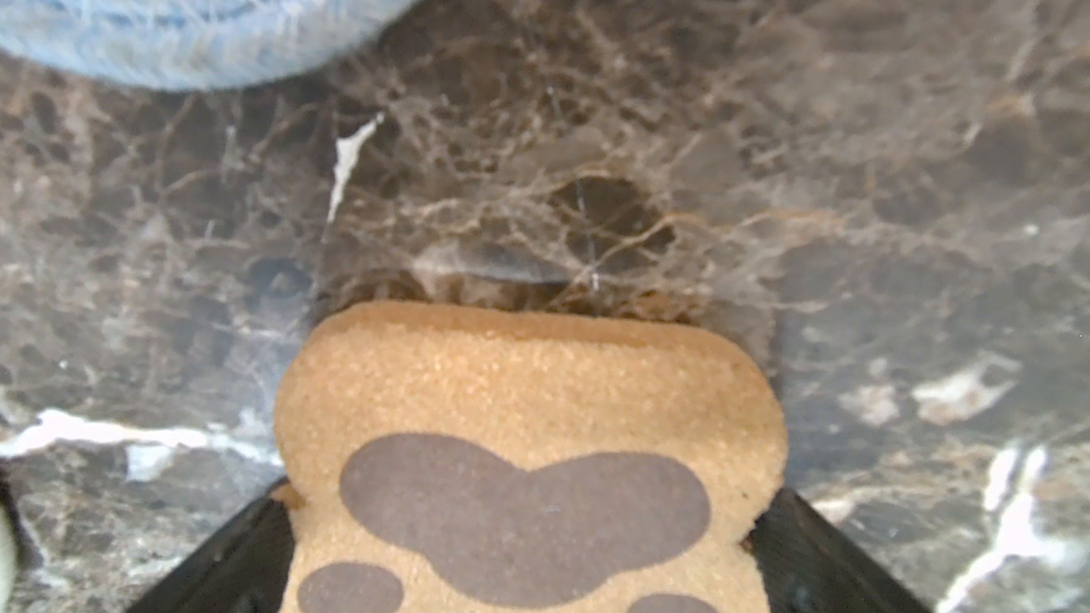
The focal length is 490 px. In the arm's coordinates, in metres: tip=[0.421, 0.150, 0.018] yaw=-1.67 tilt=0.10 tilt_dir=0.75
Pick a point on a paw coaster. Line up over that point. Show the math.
Paw coaster: at (536, 469)
Spot straight below the gripper: (517, 520)
Error right in the image ~ 0.003 m
Error up in the image ~ 0.016 m
Image right, in the arm's axes = (cos(yaw), sin(yaw)) = (cos(-1.67), sin(-1.67)) = (-0.099, -0.995)
Image up, in the arm's axes = (-sin(yaw), cos(yaw)) = (0.995, -0.099)
Move = error right * image right + error up * image up = 0.003 * (-0.099, -0.995) + 0.016 * (0.995, -0.099) = (0.016, -0.005) m
Goal = tip + move = (0.421, 0.150) + (0.016, -0.005) = (0.437, 0.145) m
Length of the move = sqrt(0.016**2 + (-0.005)**2) = 0.017 m
Lined up before moving (within 0.02 m)? 0.017 < 0.02, so yes
